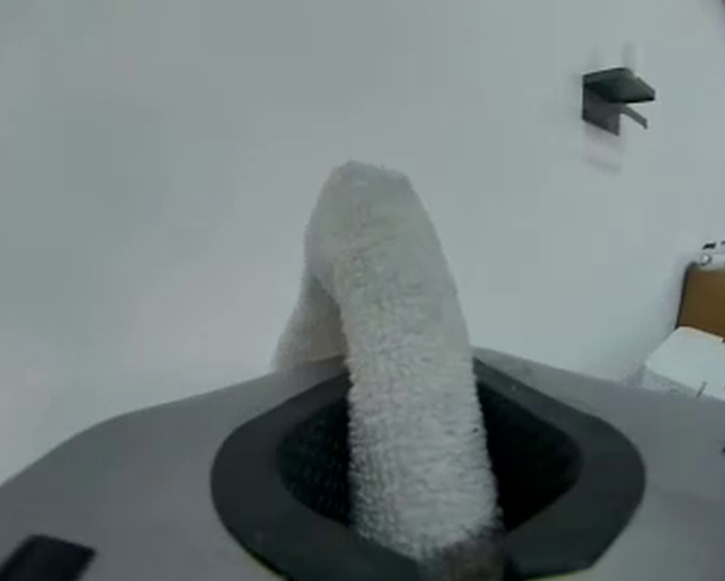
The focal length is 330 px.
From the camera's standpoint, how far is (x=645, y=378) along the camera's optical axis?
62.5cm

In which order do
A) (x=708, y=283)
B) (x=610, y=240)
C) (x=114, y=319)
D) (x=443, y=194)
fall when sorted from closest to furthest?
(x=114, y=319) → (x=443, y=194) → (x=610, y=240) → (x=708, y=283)

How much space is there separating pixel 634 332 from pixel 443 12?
1045 mm

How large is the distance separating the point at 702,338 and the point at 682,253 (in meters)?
0.429

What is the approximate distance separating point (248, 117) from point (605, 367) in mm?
1038

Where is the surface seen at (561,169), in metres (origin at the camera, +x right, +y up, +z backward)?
(0.402, 0.226, -0.559)

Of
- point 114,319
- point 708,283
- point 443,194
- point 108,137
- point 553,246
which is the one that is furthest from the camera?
point 708,283

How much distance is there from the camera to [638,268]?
2.554ft

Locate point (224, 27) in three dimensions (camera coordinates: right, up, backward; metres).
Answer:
(-0.181, 0.299, -0.306)

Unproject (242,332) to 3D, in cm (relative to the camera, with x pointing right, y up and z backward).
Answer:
(-15.5, -5.7, -44.0)

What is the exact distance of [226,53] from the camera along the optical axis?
320 millimetres

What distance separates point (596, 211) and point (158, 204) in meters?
0.832

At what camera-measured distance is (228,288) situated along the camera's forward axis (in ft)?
1.369

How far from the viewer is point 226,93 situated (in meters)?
0.338

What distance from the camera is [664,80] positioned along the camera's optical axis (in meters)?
0.665

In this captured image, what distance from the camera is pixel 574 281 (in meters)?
0.657

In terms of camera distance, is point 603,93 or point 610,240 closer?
point 603,93

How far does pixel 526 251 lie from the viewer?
1.888 ft

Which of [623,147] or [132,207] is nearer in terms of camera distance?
[132,207]

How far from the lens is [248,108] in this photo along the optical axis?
35.3 cm

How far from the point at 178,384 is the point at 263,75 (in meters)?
0.410

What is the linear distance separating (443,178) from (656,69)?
94.8 cm

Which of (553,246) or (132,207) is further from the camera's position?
(553,246)
